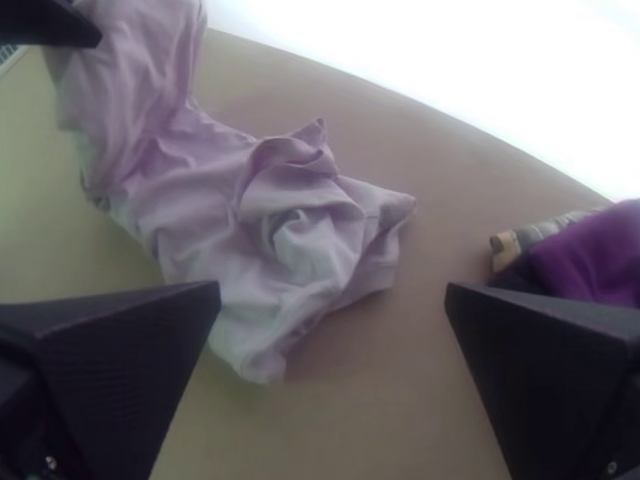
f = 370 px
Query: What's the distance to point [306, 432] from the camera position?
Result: Roughly 0.294m from the viewpoint.
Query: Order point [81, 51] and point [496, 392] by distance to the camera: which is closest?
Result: Point [496, 392] is closest.
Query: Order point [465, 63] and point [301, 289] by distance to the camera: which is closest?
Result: Point [301, 289] sits closer.
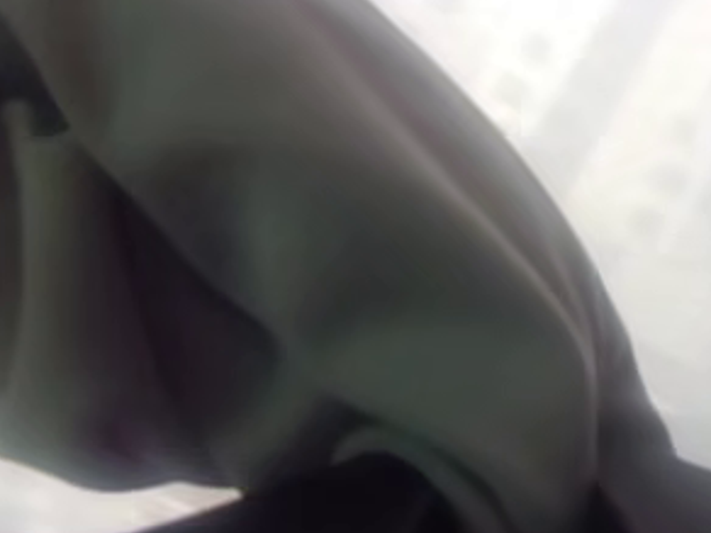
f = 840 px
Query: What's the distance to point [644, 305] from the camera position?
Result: Roughly 0.537m from the viewpoint.
